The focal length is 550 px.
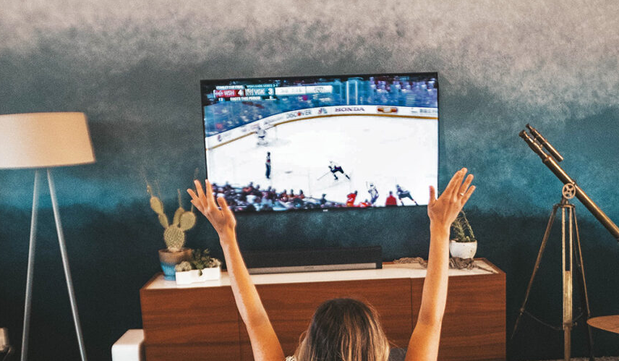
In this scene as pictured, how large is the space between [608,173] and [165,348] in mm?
3005

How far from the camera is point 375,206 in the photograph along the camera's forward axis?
353cm

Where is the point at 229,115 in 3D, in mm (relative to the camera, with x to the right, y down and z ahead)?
(-501, -409, 3480)

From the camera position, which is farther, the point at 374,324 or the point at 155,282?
the point at 155,282

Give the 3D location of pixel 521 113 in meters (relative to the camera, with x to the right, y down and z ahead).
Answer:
(1.37, -0.43, 3.53)

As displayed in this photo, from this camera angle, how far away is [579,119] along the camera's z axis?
139 inches

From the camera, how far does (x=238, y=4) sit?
3.48 m

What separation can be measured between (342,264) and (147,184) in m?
1.36

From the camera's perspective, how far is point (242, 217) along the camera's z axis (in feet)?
11.9

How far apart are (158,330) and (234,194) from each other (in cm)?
93

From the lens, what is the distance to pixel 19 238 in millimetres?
3650

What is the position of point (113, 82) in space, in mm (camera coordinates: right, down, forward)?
(-1246, -625, 3544)

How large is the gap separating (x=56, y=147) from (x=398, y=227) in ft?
6.93

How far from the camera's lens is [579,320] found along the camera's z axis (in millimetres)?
3591

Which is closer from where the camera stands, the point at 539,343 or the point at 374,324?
the point at 374,324

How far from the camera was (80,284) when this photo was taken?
12.0 ft

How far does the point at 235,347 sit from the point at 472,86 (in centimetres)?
219

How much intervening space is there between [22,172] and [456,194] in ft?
10.4

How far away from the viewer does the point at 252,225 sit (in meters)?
3.62

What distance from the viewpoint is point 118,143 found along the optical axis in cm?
359
